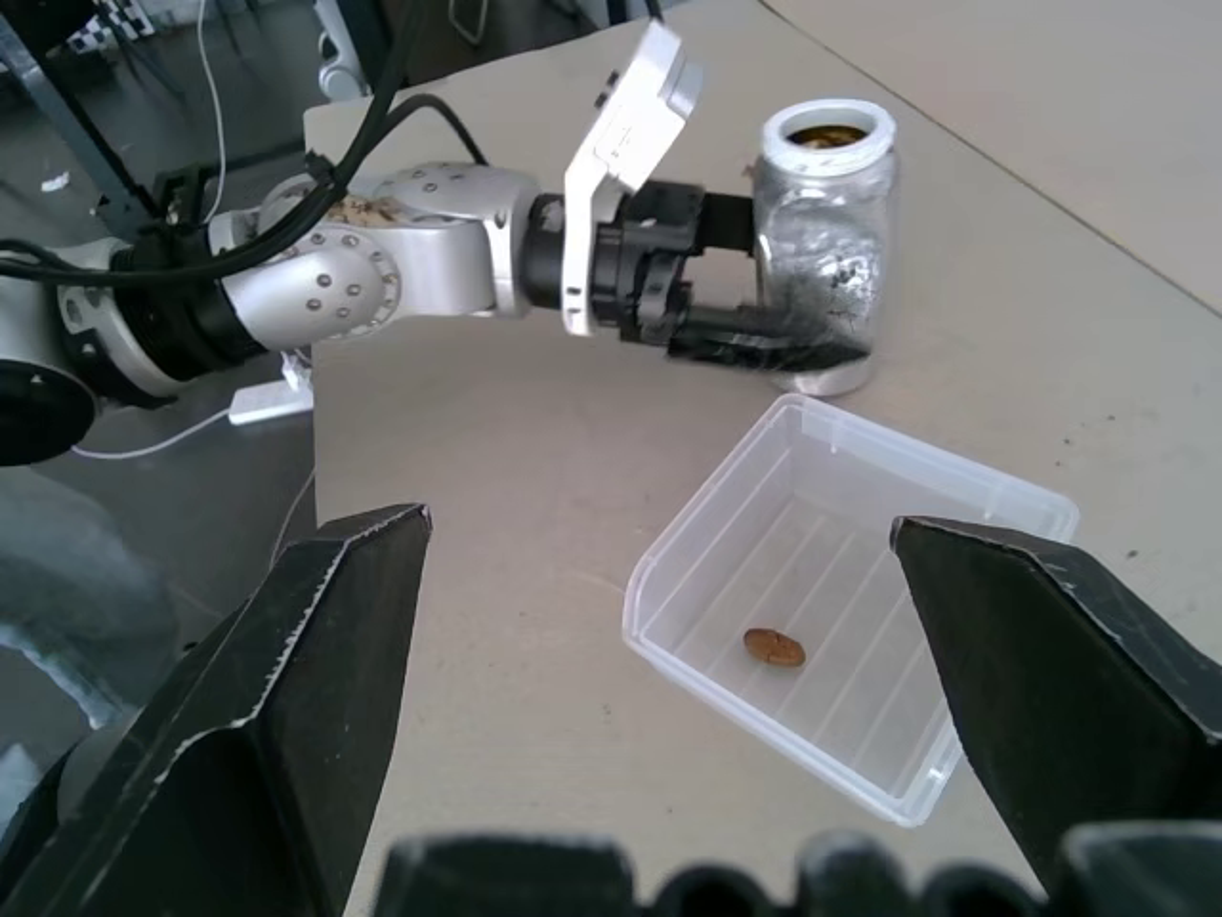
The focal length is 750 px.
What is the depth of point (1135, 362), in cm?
30.9
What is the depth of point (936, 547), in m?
0.092
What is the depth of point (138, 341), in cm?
28.4
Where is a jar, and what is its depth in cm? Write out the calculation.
Pixel: (825, 167)
Endpoints: (755, 248), (888, 248)
Apparent span = 888 − 755 = 133 px
True span ≈ 5.1 cm
Depth = focal length × true span / apparent span = 750 × 5.1 / 133 = 28.8 cm
